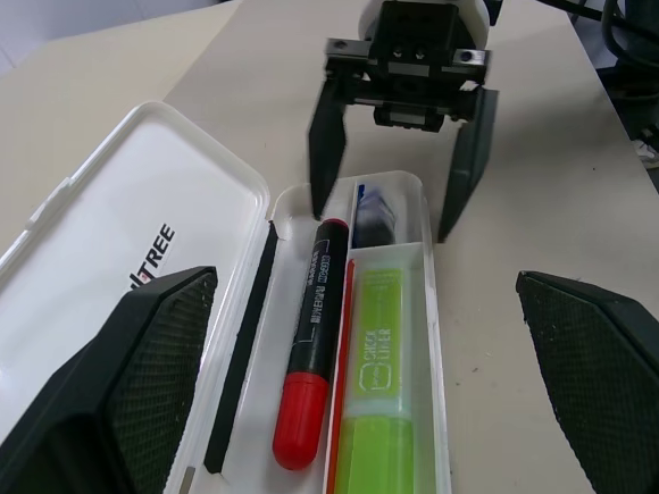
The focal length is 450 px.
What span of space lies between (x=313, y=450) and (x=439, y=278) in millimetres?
94

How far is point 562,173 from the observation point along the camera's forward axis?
23.3cm

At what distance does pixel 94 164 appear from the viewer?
0.185 metres

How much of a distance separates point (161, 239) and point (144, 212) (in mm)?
13

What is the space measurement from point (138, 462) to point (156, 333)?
0.74 inches

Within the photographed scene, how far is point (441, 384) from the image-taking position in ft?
0.540

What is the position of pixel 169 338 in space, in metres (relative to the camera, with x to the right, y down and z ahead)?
(-0.027, 0.016, 0.076)

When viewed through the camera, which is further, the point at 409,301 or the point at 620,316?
the point at 409,301

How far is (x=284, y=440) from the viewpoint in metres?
0.162

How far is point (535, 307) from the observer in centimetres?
9.6

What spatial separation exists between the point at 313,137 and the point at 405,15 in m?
0.066

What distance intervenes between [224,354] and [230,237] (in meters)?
0.061

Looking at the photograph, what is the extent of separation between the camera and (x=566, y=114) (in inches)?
10.63

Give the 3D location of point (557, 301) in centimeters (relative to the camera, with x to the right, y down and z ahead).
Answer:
(4.4, 1.1, 8.6)

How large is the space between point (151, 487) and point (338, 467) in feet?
0.315

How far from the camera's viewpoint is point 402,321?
185mm

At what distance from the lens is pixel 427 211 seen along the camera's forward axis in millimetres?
227

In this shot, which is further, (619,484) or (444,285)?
(444,285)

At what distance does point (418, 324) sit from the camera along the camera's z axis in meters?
0.184

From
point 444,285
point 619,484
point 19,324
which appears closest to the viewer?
point 619,484

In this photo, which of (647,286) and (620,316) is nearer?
(620,316)

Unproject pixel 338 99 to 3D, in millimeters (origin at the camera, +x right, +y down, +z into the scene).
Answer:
(4, -70, 212)

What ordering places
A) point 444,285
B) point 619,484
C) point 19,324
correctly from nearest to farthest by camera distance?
point 619,484, point 19,324, point 444,285
